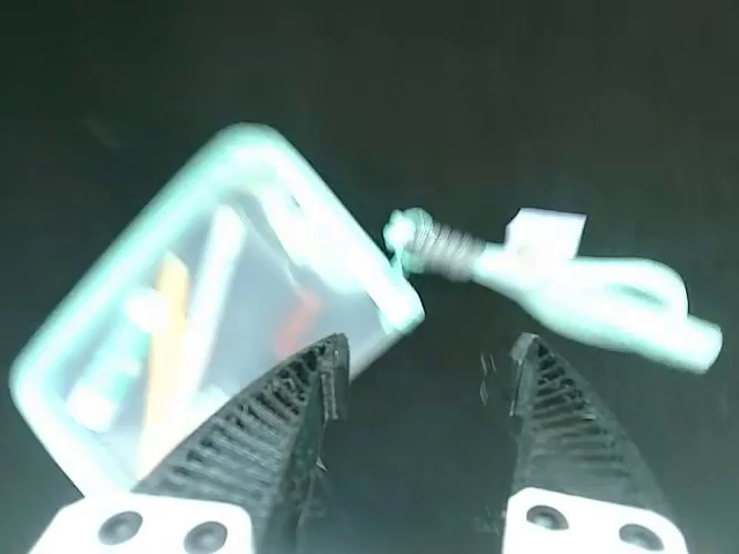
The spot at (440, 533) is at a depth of 28.5 cm.
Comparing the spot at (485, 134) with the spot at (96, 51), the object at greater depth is the spot at (96, 51).
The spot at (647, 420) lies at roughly 26.2 cm from the camera.
